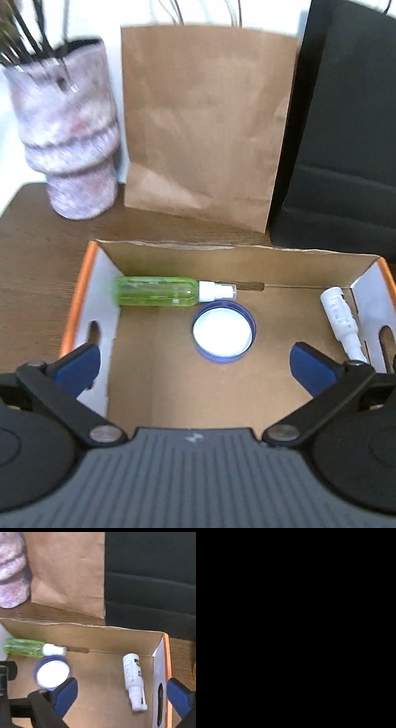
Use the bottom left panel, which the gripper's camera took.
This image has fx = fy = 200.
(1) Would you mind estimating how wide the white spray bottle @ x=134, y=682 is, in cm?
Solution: About 3.0cm.
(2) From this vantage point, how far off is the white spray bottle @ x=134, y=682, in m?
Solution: The white spray bottle @ x=134, y=682 sits about 0.302m away.
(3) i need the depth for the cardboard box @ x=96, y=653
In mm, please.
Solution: The cardboard box @ x=96, y=653 sits about 368mm away.
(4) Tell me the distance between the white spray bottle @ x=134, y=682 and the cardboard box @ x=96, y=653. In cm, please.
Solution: Somewhere around 10.3cm.
